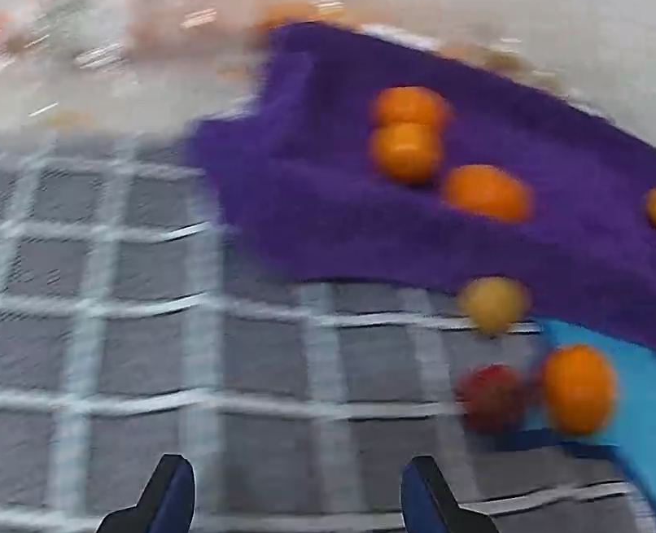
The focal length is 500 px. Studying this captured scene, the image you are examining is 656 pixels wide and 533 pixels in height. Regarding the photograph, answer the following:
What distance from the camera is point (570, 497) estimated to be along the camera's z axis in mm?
152

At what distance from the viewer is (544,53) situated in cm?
40.7

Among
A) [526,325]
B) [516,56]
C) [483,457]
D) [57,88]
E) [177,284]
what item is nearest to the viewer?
[483,457]

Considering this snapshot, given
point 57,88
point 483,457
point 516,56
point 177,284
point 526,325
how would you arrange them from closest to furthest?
point 483,457 → point 177,284 → point 526,325 → point 57,88 → point 516,56

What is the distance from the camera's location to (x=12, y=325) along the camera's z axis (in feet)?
0.497

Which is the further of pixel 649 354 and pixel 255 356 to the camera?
pixel 649 354

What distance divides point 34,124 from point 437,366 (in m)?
0.229

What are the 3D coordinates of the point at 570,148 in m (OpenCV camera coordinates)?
(0.190, -0.098, 0.356)

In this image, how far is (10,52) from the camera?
0.723 ft

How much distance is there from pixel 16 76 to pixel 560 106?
37.2 cm

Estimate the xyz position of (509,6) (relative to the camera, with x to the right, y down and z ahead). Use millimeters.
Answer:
(166, -244, 396)

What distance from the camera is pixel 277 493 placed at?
0.439 ft

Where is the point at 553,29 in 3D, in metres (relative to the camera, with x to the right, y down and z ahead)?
(0.212, -0.230, 0.402)

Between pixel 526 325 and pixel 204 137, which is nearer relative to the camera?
pixel 204 137

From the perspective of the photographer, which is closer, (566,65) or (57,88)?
(57,88)

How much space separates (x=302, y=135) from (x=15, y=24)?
7.53 inches

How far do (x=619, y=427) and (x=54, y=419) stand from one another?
22.0cm

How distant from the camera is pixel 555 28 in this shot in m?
0.402

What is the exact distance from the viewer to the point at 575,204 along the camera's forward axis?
296 mm

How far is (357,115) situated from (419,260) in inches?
5.30

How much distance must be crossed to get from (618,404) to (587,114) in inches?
10.09

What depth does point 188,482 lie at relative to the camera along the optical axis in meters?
0.101

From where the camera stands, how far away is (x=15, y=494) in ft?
0.371
